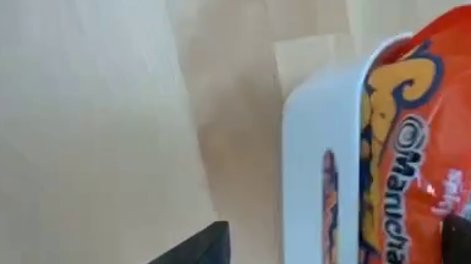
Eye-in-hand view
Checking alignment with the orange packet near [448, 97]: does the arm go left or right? I'd say right.
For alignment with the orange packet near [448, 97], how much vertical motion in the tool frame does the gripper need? You need 1.6 inches up.
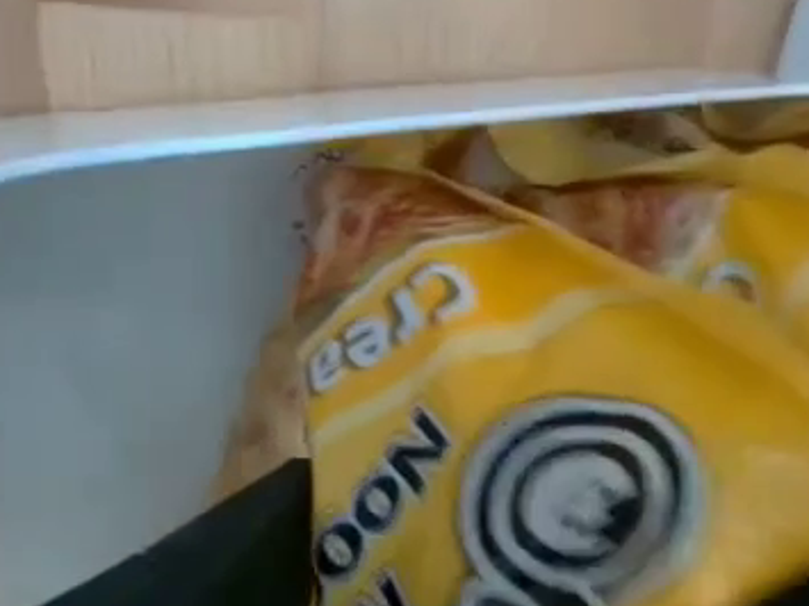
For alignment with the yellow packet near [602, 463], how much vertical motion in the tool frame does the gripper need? You need 0.8 inches up.
